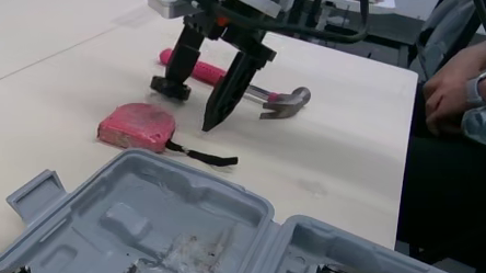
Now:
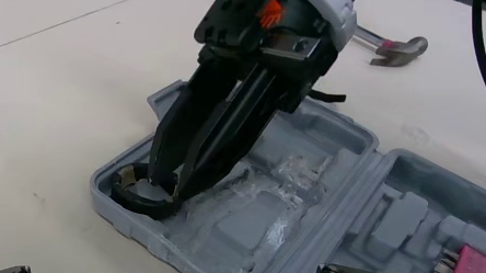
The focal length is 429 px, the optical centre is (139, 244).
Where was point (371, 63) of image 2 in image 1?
[260, 117]
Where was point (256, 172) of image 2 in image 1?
[146, 265]
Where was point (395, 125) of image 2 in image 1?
[292, 182]
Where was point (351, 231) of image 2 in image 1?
out of view
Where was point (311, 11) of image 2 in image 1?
moved
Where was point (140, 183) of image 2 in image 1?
out of view
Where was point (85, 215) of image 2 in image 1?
out of view
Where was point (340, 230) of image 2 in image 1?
out of view
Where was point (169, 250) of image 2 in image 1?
out of view
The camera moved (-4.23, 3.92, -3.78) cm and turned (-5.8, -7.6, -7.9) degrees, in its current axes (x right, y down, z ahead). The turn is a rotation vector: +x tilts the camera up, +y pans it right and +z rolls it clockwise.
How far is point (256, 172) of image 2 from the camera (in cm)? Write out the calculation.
Same point in image 1: (146, 265)
Lens distortion: small
Corrected for the turn = (146, 265) rotated by (5.8, 7.6, 7.9) degrees = (203, 226)
Parallax in y = 226 - 172 = 54 px
Pixels from centre = 226 - 244 = -18 px
Depth = (focal length × move down - pixels from centre × move ahead) / parallax = (429 × 3.92 - (-18) × (-3.78)) / 54 = (1681.68 - 68.04) / 54 = 1613.64 / 54 = 29.9 cm
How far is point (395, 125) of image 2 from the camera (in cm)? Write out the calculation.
Same point in image 1: (292, 182)
Lens distortion: too large to triangulate
Estimated depth ≈ 37.3 cm
